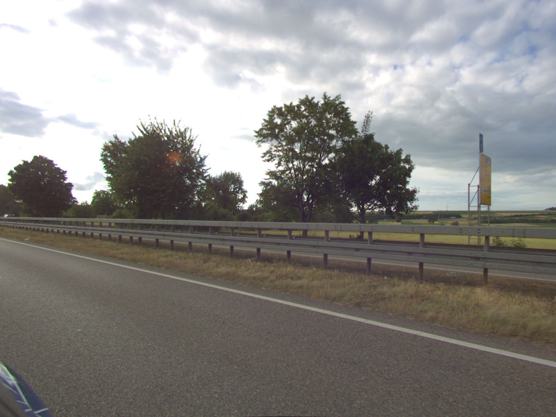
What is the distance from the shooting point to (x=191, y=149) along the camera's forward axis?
133ft

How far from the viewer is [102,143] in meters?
42.3

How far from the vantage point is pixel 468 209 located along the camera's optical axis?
17.2 metres

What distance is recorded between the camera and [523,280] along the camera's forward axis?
717 cm

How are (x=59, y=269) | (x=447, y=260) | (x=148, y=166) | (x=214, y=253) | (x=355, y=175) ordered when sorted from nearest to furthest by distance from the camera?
(x=447, y=260), (x=59, y=269), (x=214, y=253), (x=355, y=175), (x=148, y=166)

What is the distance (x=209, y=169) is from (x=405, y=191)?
21863 mm

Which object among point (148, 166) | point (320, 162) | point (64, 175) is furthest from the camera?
point (64, 175)

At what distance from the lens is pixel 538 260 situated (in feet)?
19.3

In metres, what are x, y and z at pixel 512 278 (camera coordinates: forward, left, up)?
(7.21, -4.98, -1.45)

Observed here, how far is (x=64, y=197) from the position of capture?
74312 millimetres

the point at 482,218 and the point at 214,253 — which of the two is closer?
the point at 214,253

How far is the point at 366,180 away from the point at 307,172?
319 inches

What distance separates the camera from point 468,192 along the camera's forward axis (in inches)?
679

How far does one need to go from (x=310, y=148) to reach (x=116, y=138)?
2904 cm

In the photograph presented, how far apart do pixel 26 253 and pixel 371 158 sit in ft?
59.1

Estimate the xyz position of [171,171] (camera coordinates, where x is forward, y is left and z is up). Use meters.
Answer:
(36.72, 11.11, 3.76)

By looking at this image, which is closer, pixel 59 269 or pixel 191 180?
pixel 59 269

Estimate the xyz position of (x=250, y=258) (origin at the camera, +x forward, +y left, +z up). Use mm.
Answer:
(11869, 937, -1645)

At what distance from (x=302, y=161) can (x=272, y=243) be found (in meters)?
13.6

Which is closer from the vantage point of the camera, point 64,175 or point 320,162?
point 320,162

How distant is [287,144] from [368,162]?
963cm

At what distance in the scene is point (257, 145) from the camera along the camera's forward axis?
2695cm

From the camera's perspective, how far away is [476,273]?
7.88 meters
